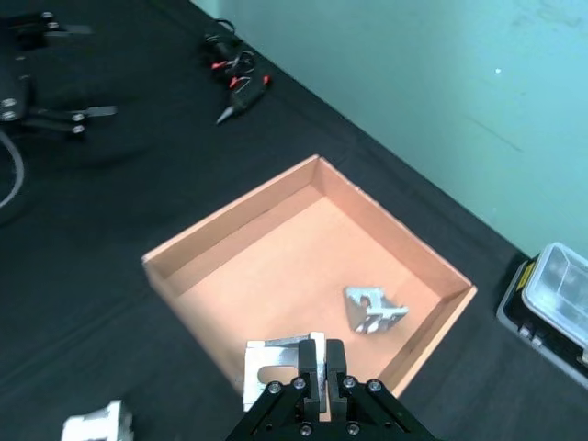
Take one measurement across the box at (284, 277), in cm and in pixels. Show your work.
True span ~ 20.2 cm
Endpoints: (210, 215), (409, 381)
Span in pixels = sqrt((409 - 210)**2 + (381 - 215)**2) = 259 px
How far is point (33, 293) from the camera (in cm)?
28.3
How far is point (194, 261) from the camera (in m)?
0.32
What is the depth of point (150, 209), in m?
0.35
